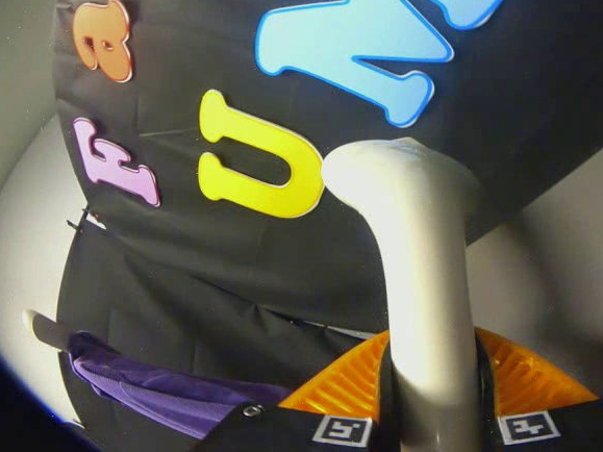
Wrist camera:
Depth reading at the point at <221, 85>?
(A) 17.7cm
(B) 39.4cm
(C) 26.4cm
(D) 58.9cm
(D) 58.9cm
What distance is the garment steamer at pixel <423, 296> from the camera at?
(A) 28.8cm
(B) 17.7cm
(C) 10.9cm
(C) 10.9cm
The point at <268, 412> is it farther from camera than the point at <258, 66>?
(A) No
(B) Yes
(A) No
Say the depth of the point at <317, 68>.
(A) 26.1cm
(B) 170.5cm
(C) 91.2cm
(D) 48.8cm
(D) 48.8cm
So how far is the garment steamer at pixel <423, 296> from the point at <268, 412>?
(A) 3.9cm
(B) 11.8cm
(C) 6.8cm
(C) 6.8cm
